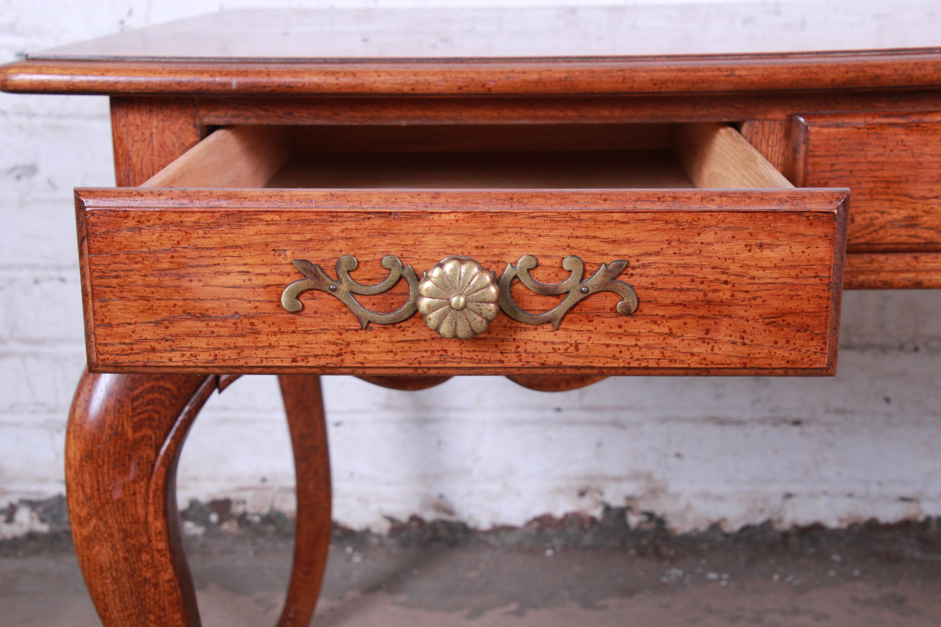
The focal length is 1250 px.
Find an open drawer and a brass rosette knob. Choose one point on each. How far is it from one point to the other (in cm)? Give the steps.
Open drawer: pixel (482, 209), depth ≈ 60.0 cm
Brass rosette knob: pixel (458, 298), depth ≈ 59.9 cm
Gap across the image ≈ 4.4 cm
Depth gap = 60.0 − 59.9 = 0.1 cm
Straight-line distance = √(gap across the image² + depth gap²) = √(4.4² + 0.1²) = 4.4 cm
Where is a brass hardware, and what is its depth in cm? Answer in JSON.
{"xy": [459, 291], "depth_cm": 60.0}
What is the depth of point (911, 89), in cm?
70.7
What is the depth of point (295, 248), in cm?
60.5
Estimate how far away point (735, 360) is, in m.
0.617
